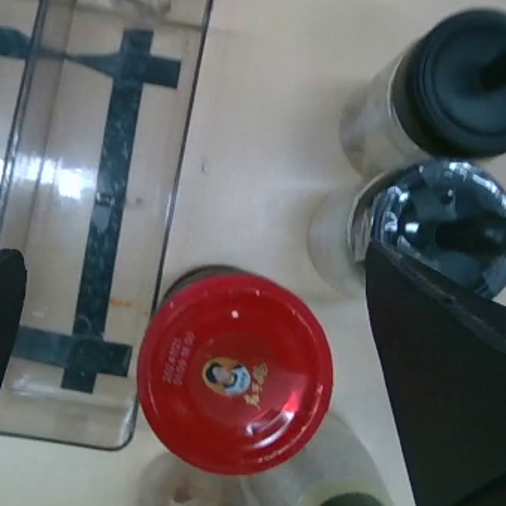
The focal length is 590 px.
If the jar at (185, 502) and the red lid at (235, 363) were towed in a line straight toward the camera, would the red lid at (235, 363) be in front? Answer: Yes.
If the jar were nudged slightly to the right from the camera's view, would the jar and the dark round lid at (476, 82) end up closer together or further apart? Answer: Closer together.
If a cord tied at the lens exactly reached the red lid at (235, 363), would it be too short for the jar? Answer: Yes.
